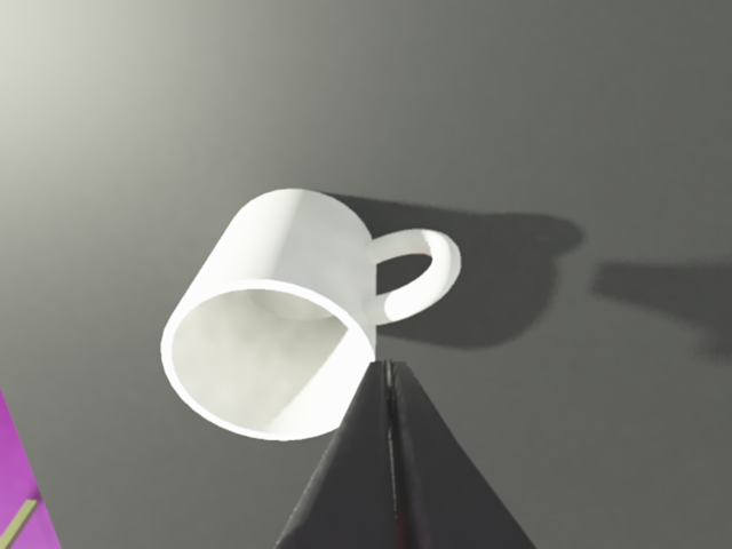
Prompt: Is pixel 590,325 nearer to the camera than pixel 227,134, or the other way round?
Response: Pixel 227,134.

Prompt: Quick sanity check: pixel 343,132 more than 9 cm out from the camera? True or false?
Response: True.

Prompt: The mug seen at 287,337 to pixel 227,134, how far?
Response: 9.7 cm.

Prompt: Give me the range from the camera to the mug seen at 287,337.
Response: 22.5 cm.

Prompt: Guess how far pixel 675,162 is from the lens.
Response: 19.4 cm.

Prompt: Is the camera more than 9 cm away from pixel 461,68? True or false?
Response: True.

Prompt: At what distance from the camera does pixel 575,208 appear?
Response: 20.6 cm.

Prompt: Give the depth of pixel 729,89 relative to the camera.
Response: 17.9 cm.

